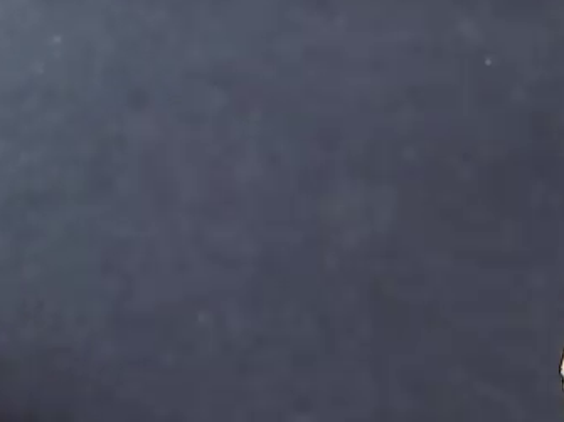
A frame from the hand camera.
Is the gap between the camera and point 120,360 smaller than 6.5 in?
Answer: no
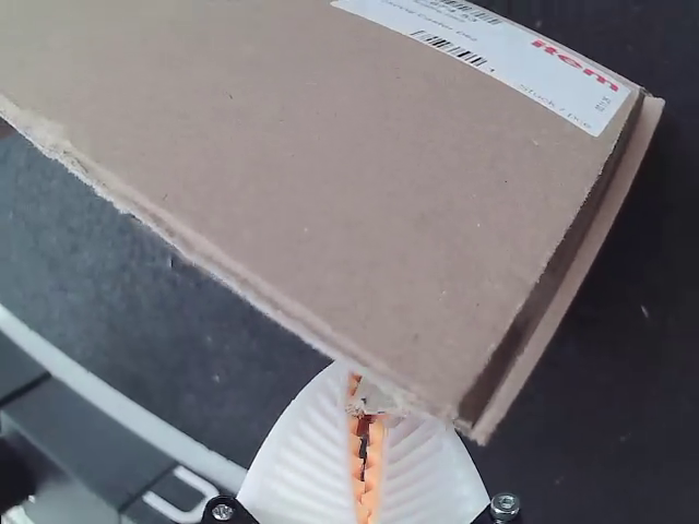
Is the gap between the camera and point 103,284 smaller than 10 in?
Answer: no
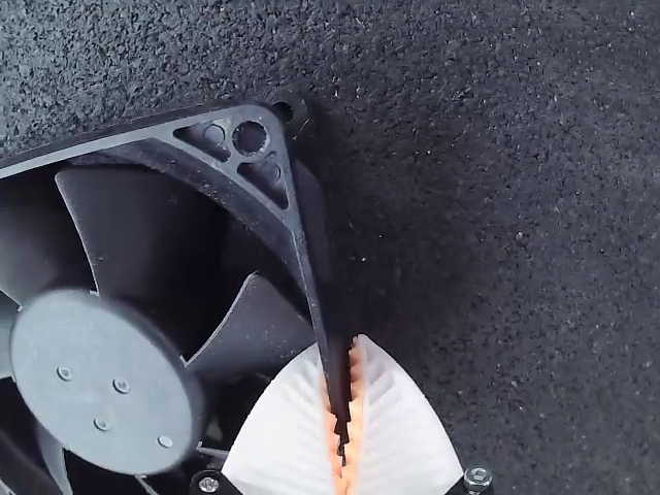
Is the gap between the camera and point 393,461 smaller than 8 in?
Answer: yes
